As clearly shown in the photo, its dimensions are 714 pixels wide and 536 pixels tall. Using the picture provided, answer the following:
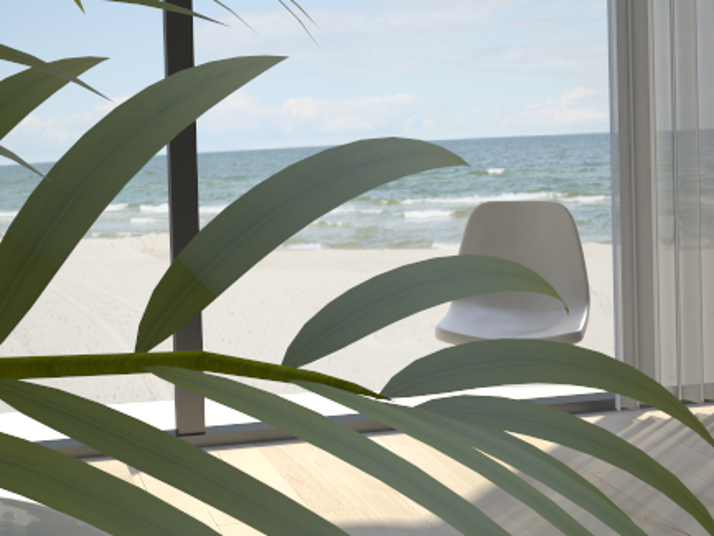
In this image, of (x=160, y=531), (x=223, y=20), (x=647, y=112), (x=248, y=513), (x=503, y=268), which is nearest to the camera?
(x=160, y=531)

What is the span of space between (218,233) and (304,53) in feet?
46.3

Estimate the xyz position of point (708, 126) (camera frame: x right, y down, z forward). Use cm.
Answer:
(103, -42, 434)

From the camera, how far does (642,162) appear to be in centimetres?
430

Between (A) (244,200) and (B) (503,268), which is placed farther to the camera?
(B) (503,268)

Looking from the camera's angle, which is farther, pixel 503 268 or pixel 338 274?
pixel 338 274

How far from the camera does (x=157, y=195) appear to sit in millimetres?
14301

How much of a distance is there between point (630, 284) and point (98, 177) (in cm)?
401

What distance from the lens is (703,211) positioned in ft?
14.4

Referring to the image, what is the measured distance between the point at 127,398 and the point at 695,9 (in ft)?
36.0

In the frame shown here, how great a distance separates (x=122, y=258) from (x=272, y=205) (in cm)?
1410

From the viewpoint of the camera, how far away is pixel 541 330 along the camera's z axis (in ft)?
12.2

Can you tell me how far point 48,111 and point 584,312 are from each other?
35.4 feet

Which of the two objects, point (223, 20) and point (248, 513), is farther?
point (223, 20)

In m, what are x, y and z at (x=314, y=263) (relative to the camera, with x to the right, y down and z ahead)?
(-0.43, -0.06, 14.65)

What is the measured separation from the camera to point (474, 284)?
1.46 feet

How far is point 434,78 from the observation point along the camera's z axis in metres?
14.5

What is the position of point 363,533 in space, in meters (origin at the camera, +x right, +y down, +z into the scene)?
(0.01, 0.60, 3.41)

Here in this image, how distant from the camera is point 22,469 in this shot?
0.96 ft

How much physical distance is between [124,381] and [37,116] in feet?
9.03

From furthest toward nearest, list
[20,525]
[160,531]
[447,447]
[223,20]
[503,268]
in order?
[223,20]
[20,525]
[503,268]
[447,447]
[160,531]

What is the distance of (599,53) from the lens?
47.4 feet

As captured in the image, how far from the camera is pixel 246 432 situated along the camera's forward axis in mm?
4162
